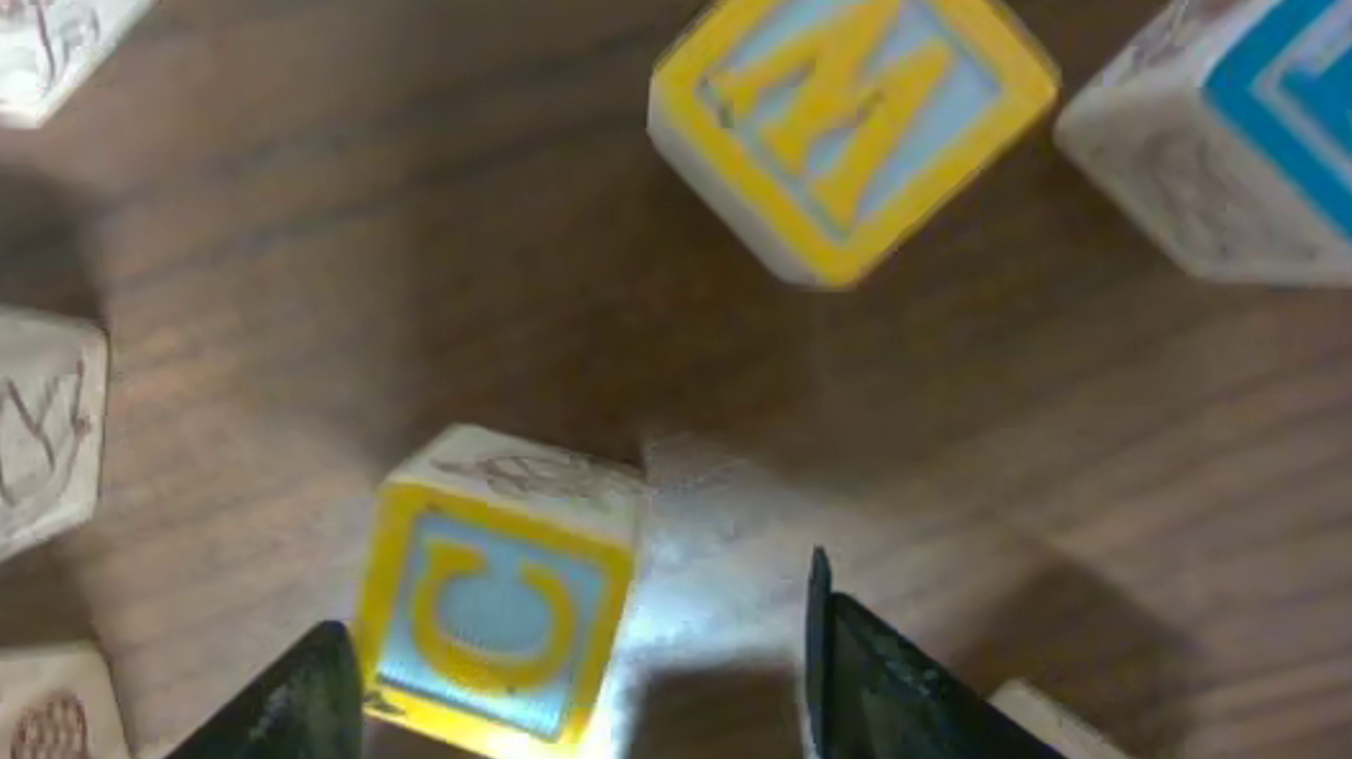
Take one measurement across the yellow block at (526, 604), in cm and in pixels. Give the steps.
Actual span ≈ 2.9 cm
Endpoints: (372, 561), (614, 629)
Apparent span = sqrt((614 - 372)^2 + (629 - 561)^2) = 251 px
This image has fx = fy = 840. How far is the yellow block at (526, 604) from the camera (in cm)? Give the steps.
Depth = focal length * actual span / apparent span = 840 * 2.9 / 251 = 9.7 cm
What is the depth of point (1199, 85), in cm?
8.0
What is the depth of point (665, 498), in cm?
12.2
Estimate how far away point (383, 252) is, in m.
0.121
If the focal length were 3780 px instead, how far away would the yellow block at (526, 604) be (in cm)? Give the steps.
Depth = focal length * actual span / apparent span = 3780 * 2.9 / 251 = 43.7 cm
